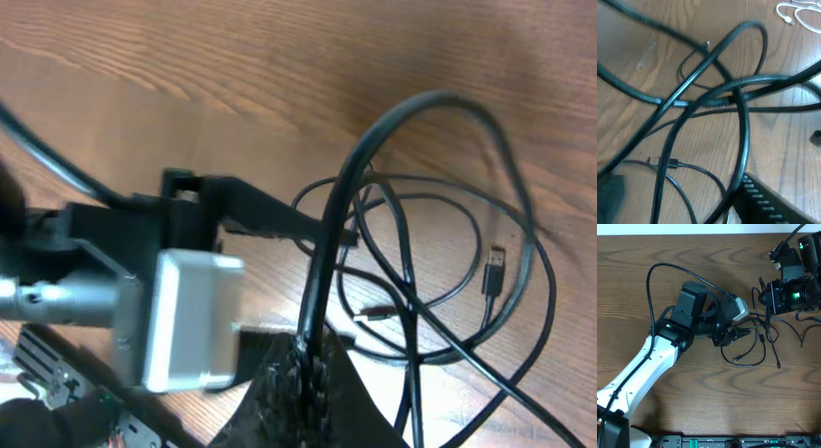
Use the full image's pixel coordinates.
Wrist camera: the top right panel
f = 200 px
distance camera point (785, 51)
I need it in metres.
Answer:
Around 0.499 m.
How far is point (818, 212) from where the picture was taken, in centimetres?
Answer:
Around 30.0 cm.
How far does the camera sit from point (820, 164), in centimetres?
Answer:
Around 34.5 cm.
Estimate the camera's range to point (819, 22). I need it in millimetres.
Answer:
Around 606 mm.
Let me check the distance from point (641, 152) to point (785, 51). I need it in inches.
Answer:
Around 15.8 in.
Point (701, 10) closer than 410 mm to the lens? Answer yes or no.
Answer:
No.
